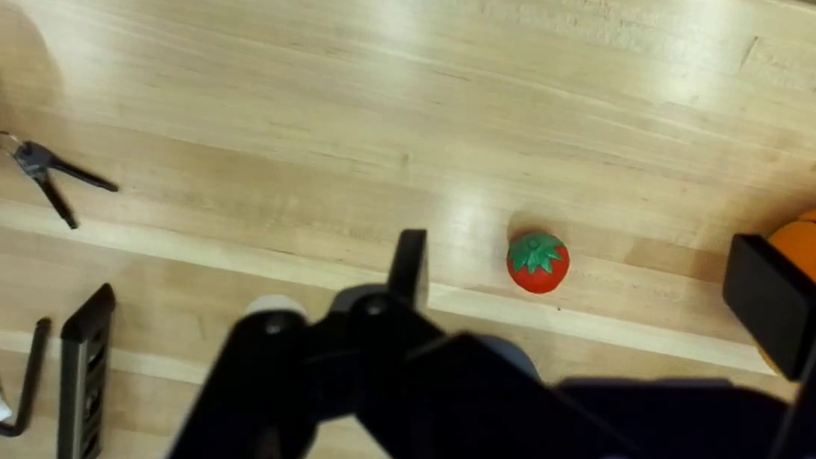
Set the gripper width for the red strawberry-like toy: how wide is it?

I'd put it at 43 mm.

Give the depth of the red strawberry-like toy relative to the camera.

Close to 377 mm.

